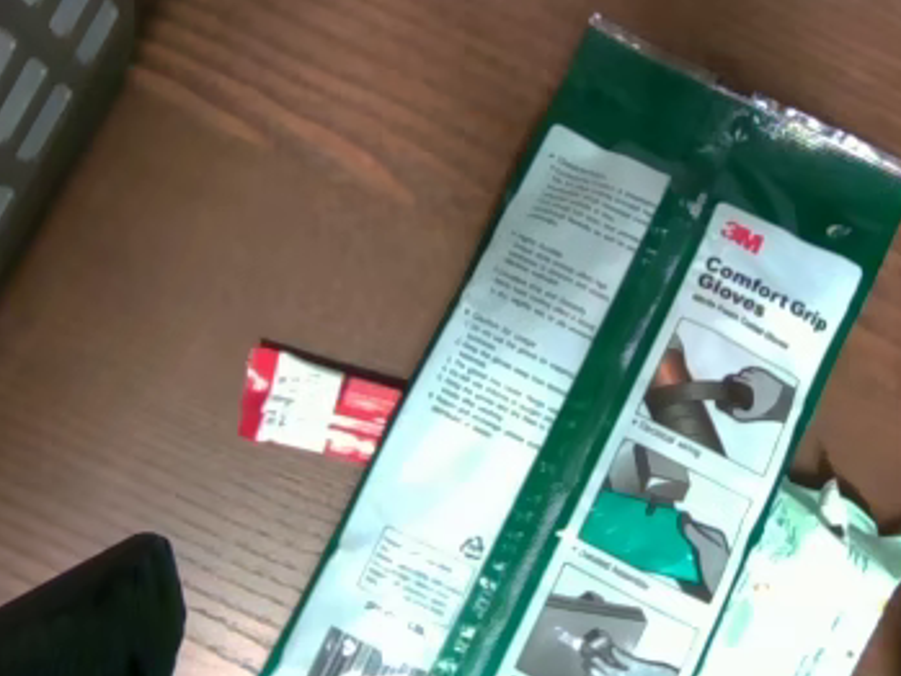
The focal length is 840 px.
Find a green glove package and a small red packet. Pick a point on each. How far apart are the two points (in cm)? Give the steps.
Green glove package: pixel (504, 625), depth: about 28.3 cm
Small red packet: pixel (321, 403), depth: about 30.4 cm
Gap in the image plane: about 9.9 cm
Depth gap = 30.4 - 28.3 = 2.1 cm
Distance = sqrt(gap in the image plane^2 + depth gap^2) = sqrt(9.9^2 + 2.1^2) = 10.1 cm
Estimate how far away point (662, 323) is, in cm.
30.1
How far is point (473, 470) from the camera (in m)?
0.292
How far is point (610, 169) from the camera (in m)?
0.313
